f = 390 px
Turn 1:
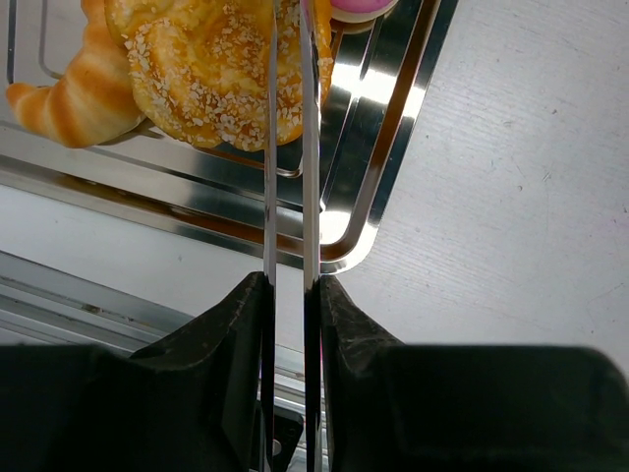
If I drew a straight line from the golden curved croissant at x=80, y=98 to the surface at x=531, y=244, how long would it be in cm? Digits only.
33.0

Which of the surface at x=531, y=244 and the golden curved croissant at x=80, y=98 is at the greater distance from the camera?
surface at x=531, y=244

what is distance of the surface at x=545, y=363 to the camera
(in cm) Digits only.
3.3

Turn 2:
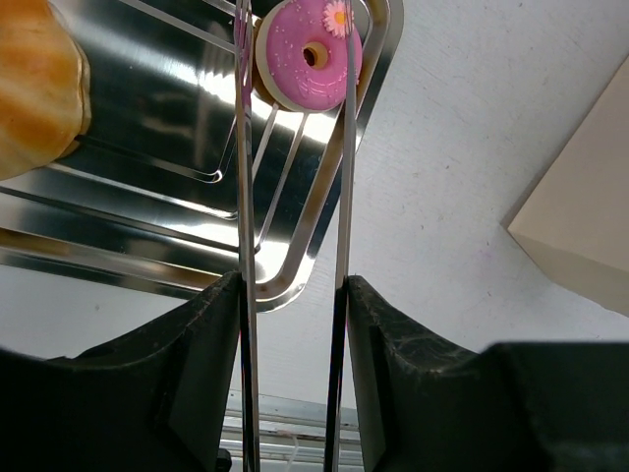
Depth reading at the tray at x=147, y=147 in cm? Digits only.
24.9

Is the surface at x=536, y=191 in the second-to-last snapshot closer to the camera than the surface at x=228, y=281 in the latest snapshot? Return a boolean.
False

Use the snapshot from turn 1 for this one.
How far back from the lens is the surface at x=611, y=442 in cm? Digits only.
2.9

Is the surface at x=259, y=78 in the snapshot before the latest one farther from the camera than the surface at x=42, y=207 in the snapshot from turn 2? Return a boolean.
False

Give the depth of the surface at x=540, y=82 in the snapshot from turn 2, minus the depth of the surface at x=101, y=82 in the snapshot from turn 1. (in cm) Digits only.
10.2

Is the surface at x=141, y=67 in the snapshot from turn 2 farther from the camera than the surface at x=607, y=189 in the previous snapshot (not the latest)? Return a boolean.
False

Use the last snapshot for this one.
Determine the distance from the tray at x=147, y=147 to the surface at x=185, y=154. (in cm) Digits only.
2.4

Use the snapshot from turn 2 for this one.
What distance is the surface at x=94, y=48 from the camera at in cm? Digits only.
22.4

